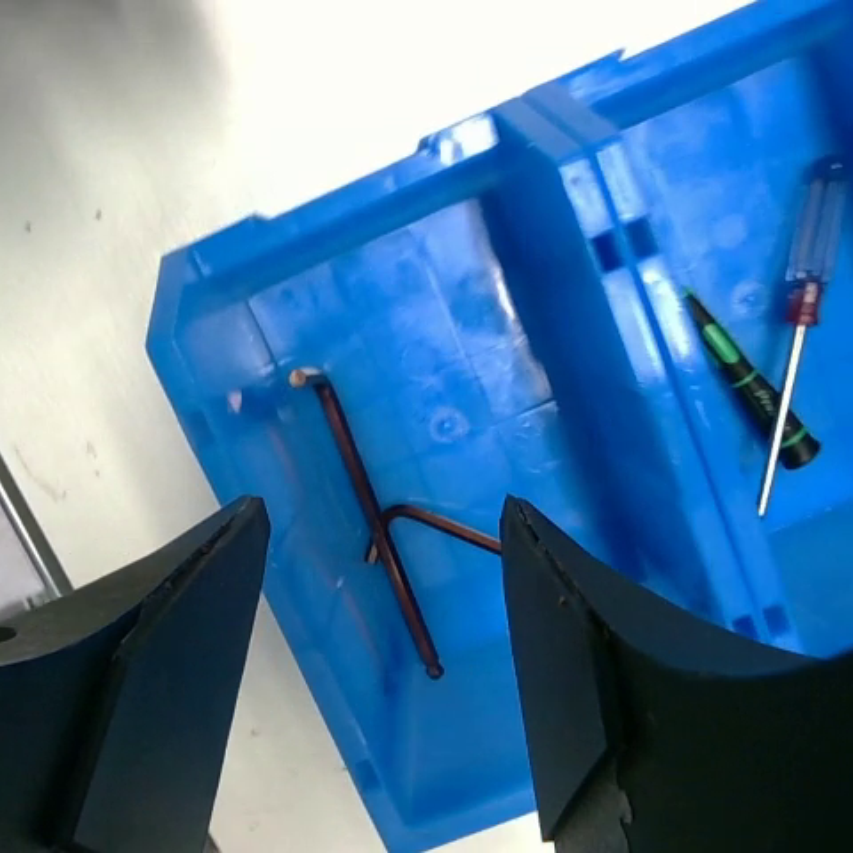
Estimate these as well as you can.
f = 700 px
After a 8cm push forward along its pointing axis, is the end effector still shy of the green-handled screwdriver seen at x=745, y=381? Yes
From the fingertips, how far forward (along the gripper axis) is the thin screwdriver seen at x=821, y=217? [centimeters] The thin screwdriver seen at x=821, y=217 is 18.8cm ahead.
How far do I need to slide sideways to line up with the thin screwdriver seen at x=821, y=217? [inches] For the thin screwdriver seen at x=821, y=217: 7.3in to the right.
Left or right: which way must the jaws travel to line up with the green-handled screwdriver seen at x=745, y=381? For the green-handled screwdriver seen at x=745, y=381, it's right.
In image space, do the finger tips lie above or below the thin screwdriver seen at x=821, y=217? In the 2D image, the finger tips are below the thin screwdriver seen at x=821, y=217.
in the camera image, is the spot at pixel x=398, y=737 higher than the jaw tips No.
